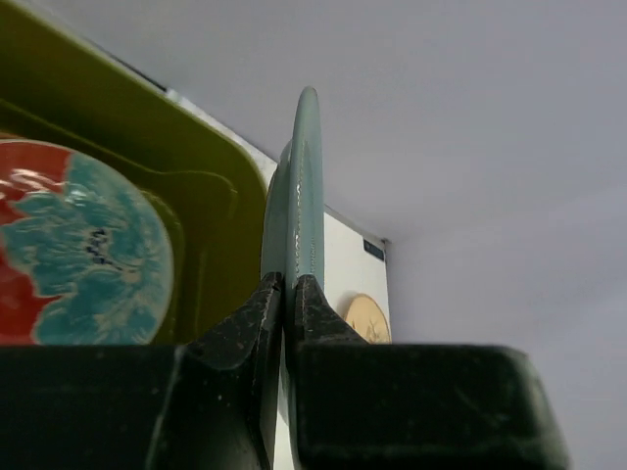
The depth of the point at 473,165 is 30 in.
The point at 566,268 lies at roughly 32 in from the camera.
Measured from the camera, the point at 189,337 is 17 in away.
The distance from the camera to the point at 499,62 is 21 in.
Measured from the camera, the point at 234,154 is 16 in away.
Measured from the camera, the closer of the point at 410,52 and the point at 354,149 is the point at 410,52.
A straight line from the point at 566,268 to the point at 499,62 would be 20 in long.
